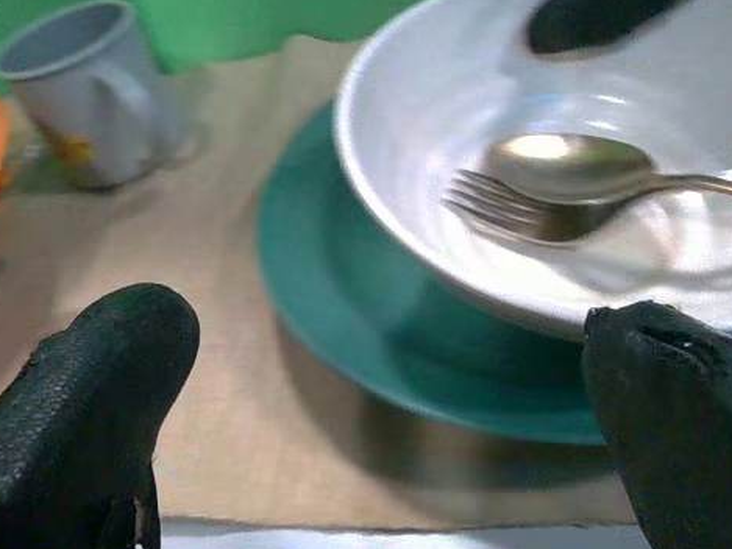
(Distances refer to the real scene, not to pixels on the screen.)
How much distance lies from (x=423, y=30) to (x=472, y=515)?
17.4 centimetres

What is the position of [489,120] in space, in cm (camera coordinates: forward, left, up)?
(26.3, -5.1, 6.3)

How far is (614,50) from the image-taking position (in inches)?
9.86

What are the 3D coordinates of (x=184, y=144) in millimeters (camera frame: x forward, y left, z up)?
(378, 109, 79)

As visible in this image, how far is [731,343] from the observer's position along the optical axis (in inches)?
3.12

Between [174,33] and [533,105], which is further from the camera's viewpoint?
[174,33]

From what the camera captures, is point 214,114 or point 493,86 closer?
point 493,86

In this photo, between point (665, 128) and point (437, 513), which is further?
point (665, 128)

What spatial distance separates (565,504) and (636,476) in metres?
0.11

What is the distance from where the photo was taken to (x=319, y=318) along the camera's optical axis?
0.732 ft

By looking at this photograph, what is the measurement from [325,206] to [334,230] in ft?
0.05

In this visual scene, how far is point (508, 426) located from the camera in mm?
173

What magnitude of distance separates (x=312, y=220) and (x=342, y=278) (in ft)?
0.12

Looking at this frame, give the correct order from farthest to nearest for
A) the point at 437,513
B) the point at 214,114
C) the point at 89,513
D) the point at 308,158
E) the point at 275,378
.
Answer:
the point at 214,114, the point at 308,158, the point at 275,378, the point at 437,513, the point at 89,513

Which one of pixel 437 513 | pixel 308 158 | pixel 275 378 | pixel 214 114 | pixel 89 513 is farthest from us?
pixel 214 114

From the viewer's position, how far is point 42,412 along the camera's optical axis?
63 millimetres

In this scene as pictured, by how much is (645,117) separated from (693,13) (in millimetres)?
39

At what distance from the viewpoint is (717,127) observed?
229 millimetres

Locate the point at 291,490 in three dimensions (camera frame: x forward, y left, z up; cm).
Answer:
(21.0, 2.5, -7.2)

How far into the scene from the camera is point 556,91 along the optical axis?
261 millimetres

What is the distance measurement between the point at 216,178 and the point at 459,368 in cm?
19.4

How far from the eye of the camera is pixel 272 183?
0.28 meters

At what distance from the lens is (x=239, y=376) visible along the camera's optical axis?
0.25m
